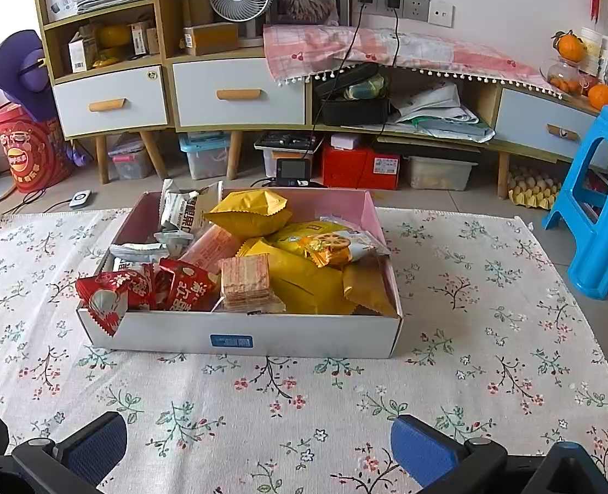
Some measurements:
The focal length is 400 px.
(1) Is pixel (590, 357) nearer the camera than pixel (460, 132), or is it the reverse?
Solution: pixel (590, 357)
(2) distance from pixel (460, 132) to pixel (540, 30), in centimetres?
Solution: 59.0
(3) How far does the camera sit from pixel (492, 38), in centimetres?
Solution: 116.6
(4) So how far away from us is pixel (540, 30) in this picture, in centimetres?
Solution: 110.3
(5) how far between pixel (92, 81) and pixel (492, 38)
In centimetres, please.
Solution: 128.4
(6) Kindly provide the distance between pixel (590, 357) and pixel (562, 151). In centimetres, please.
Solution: 103.6
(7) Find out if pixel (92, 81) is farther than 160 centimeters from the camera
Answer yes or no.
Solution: No.
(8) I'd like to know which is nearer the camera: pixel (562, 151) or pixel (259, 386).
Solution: pixel (259, 386)
